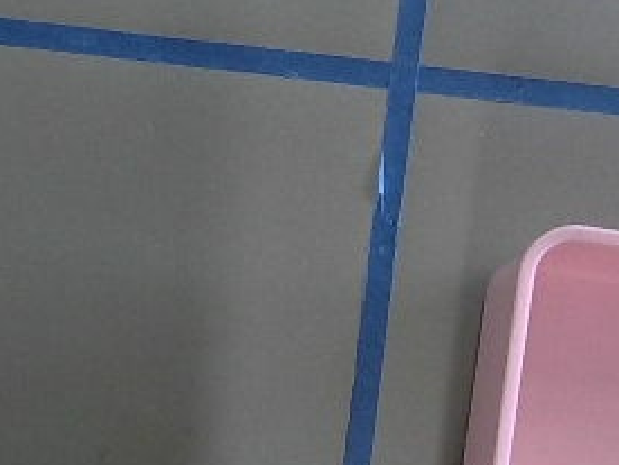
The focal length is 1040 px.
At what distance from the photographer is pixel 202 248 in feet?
1.264

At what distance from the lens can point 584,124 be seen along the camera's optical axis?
38.5 centimetres

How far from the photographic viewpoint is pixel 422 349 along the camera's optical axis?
384mm

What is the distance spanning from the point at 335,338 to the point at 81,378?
0.313ft

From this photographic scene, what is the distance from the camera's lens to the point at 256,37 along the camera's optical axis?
38.7 cm

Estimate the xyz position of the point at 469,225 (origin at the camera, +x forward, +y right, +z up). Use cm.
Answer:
(38.5, 5.9, 0.3)

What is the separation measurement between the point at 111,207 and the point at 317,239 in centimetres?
7.8

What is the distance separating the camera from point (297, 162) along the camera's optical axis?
386 mm

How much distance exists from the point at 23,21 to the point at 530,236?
206 millimetres

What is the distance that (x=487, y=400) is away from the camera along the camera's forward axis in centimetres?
31.9

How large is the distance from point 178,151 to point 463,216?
10.9 centimetres

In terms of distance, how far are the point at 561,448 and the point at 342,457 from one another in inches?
3.15

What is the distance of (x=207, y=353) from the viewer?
1.261ft

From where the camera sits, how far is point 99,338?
0.385 metres

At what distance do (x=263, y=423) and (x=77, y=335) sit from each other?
0.251 ft

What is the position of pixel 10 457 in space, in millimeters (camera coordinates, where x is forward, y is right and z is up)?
(384, -111, -84)

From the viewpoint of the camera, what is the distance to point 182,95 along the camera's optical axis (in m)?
0.386

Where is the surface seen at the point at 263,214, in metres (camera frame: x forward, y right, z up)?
(0.385, -0.017, 0.007)
